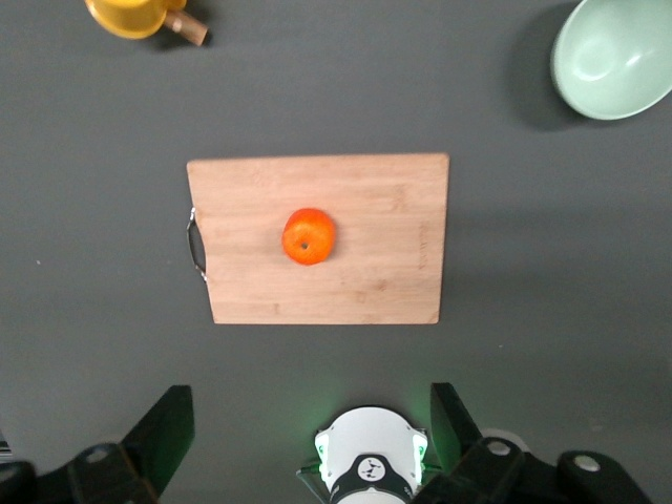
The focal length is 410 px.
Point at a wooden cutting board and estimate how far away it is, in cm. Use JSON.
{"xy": [379, 277], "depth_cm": 56.3}
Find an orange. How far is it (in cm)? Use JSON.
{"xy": [309, 235], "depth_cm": 48.8}
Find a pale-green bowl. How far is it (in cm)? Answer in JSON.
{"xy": [612, 49], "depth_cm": 44.9}
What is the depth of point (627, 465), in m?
0.675
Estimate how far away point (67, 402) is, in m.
0.685
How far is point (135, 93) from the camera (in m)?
0.500
